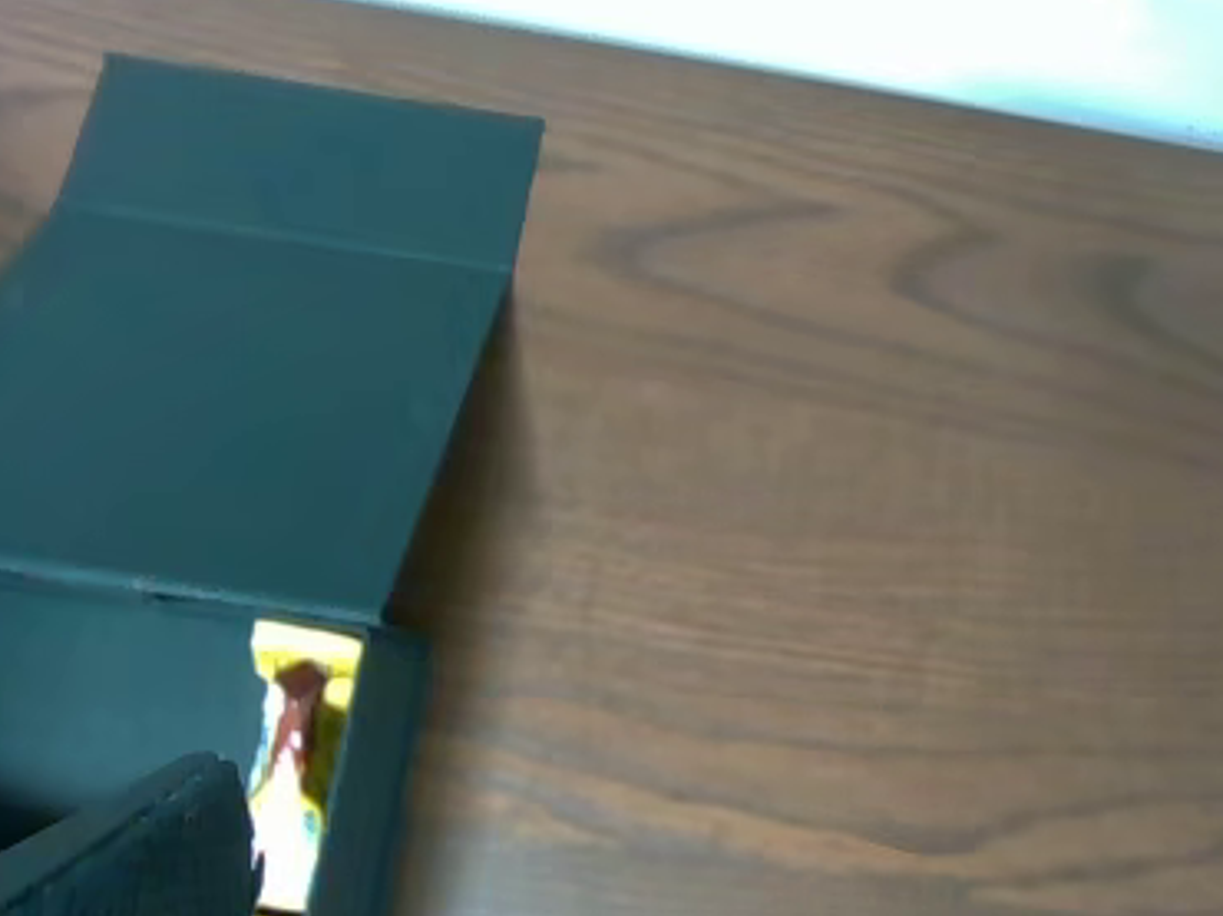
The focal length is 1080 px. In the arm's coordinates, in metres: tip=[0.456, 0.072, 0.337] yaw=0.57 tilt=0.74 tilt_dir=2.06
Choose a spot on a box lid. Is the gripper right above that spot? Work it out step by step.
Box lid: pixel (163, 428)
Going straight down, the gripper lands at: (690, 795)
Gap right in the picture ≈ -0.196 m
Gap up in the picture ≈ 0.124 m
Picture right, in the arm's axes = (cos(yaw), sin(yaw)) = (cos(0.57), sin(0.57)) = (0.842, 0.540)
Picture up, in the arm's axes = (-sin(yaw), cos(yaw)) = (-0.540, 0.842)
Move = gap right × picture right + gap up × picture up = -0.196 × (0.842, 0.540) + 0.124 × (-0.540, 0.842) = (-0.232, -0.001) m
Goal = tip + move = (0.456, 0.072) + (-0.232, -0.001) = (0.224, 0.071) m
Distance to move = √((-0.232)² + (-0.001)²) = 0.232 m
Lined up (within 0.02 m)? 0.232 ≥ 0.02, so no
